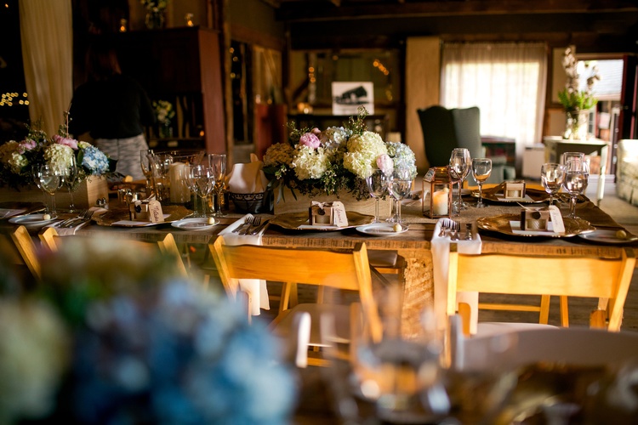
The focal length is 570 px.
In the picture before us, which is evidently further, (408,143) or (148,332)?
(408,143)

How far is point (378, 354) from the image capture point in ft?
2.59

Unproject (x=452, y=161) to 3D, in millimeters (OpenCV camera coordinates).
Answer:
(574, -217, 2455)

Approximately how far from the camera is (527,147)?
8945 mm

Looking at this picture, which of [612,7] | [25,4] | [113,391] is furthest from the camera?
[612,7]

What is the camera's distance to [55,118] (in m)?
5.98

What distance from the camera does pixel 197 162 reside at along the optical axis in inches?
105

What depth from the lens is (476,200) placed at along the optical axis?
2787 mm

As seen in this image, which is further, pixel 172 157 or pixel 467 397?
pixel 172 157

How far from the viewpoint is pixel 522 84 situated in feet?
30.7

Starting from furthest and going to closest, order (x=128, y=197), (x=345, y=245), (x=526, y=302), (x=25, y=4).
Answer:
(x=25, y=4)
(x=526, y=302)
(x=128, y=197)
(x=345, y=245)

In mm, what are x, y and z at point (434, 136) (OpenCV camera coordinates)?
(1320, -872, 6566)

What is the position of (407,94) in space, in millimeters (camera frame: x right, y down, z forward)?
(1467, -1944, 9461)

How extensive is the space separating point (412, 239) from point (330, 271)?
47 cm

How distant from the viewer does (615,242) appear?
192 cm

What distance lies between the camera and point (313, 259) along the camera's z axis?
5.38ft

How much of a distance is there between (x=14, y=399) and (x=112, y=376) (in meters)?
0.11

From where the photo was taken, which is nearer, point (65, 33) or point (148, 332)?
point (148, 332)

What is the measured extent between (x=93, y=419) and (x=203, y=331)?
141mm

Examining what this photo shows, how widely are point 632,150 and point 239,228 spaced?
19.2 ft

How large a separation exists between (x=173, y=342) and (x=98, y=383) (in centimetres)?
8

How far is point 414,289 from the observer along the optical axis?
7.22 ft

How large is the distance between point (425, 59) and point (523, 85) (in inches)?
64.9
